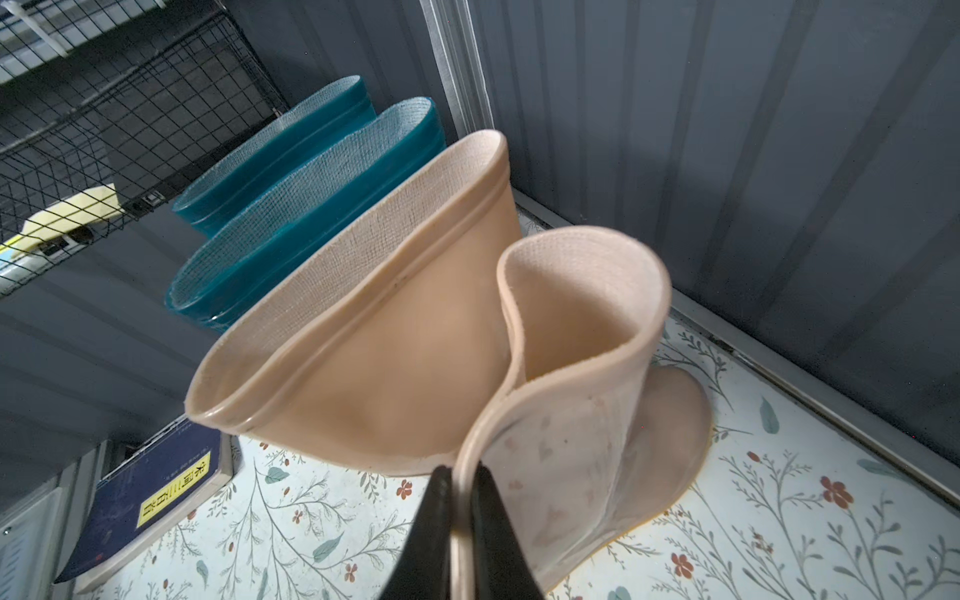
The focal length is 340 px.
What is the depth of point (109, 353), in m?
0.447
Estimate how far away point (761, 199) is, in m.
0.266
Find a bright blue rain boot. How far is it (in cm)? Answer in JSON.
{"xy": [335, 111], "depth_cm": 25.9}
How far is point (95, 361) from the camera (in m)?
0.443
